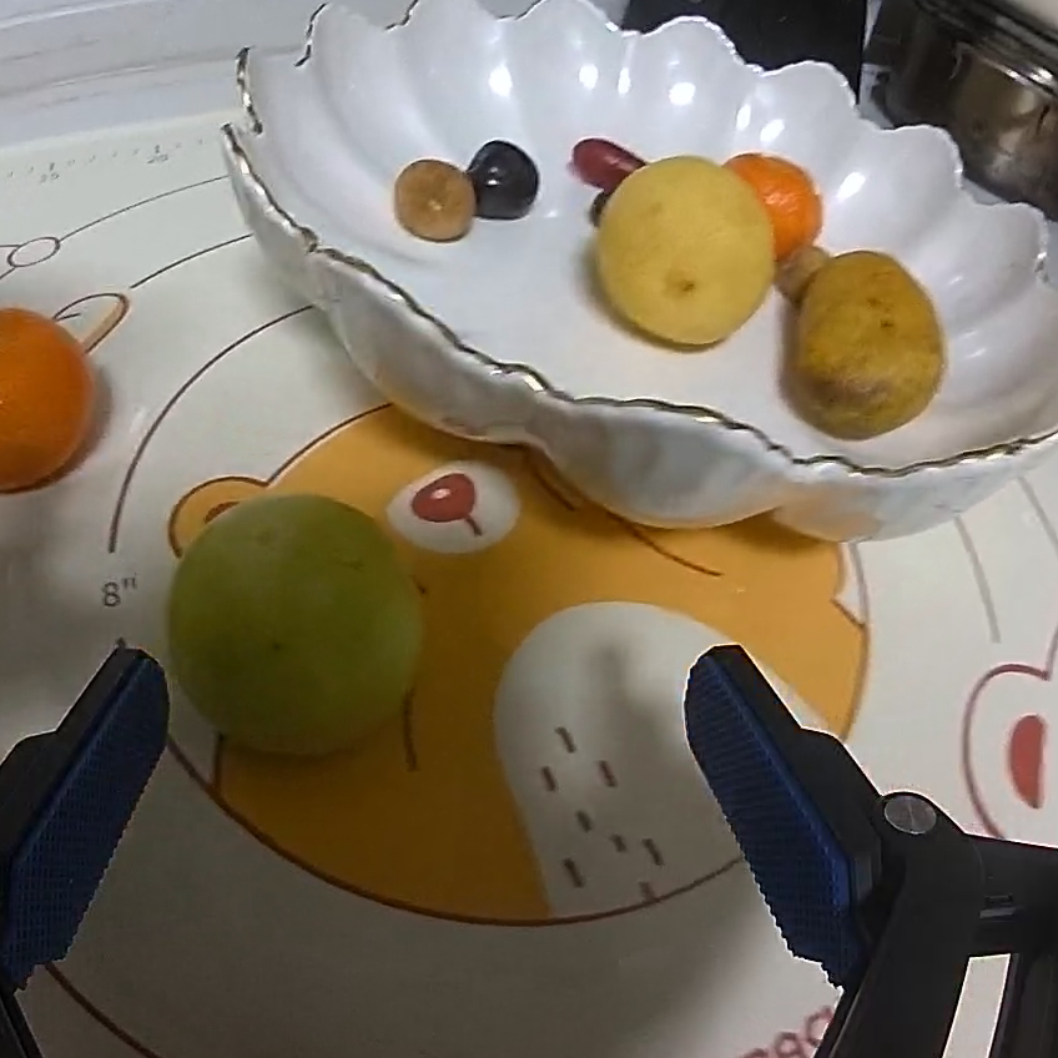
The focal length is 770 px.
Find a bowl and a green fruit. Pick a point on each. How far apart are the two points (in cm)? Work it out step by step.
Bowl: at (570, 77), depth ≈ 30.6 cm
Green fruit: at (292, 624), depth ≈ 12.2 cm
Gap in the image plane ≈ 20.8 cm
Depth gap = 30.6 - 12.2 = 18.4 cm
Total distance = sqrt(gap in the image plane^2 + depth gap^2) = sqrt(20.8^2 + 18.4^2) = 27.8 cm
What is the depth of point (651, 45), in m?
0.306
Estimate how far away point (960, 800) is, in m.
0.138
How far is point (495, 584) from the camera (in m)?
0.175
